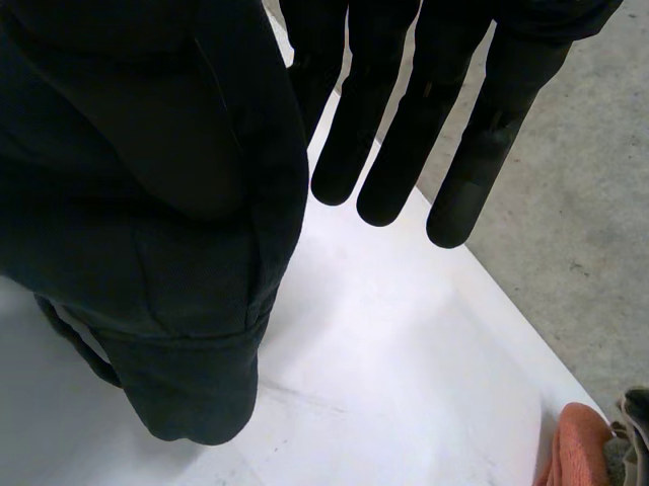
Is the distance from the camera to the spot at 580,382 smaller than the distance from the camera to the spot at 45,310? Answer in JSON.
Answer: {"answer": false}
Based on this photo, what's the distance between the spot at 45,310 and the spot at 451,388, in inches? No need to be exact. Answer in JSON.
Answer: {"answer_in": 13}
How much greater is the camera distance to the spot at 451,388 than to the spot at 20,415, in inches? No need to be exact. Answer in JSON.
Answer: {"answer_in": 8}
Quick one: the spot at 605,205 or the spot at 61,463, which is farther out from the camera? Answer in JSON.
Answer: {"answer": "spot at 605,205"}
